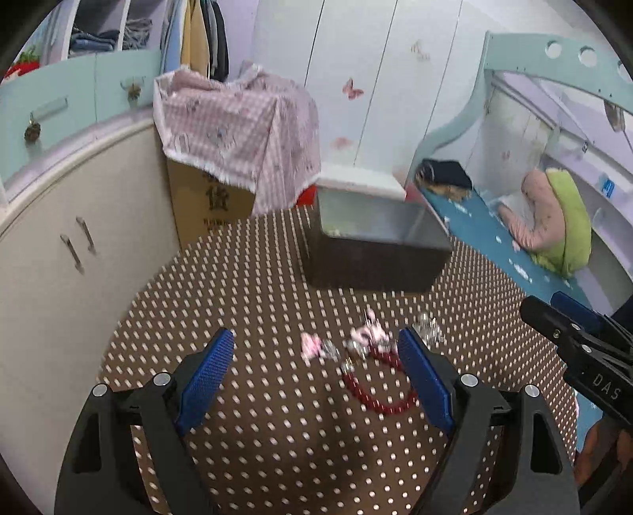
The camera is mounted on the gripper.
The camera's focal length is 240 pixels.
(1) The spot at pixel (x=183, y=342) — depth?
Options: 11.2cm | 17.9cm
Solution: 17.9cm
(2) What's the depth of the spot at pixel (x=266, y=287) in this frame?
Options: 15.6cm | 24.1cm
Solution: 24.1cm
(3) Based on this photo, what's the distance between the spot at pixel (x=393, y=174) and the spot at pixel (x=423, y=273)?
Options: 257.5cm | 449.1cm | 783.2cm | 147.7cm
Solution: 147.7cm
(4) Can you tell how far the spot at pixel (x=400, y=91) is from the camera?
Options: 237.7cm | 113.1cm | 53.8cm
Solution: 113.1cm
